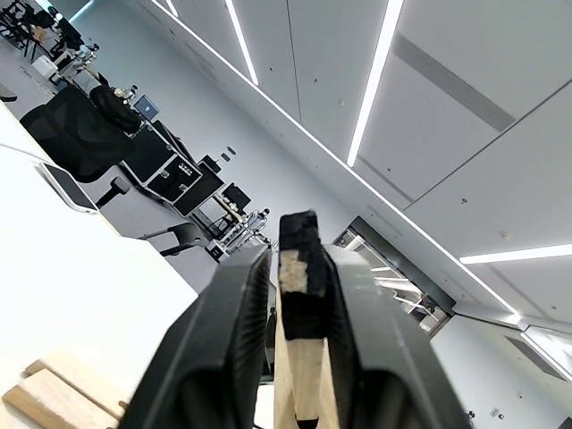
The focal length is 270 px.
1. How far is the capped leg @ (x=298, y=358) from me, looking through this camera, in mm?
Its depth is about 82 mm.
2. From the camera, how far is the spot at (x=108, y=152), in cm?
Looks like 171.2 cm.
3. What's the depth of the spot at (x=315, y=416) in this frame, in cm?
9.1 cm from the camera.
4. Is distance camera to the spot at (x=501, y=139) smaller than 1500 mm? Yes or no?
No.
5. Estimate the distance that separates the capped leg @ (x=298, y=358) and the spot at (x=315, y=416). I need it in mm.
About 25 mm.
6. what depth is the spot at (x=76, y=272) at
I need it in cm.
About 46.3 cm.
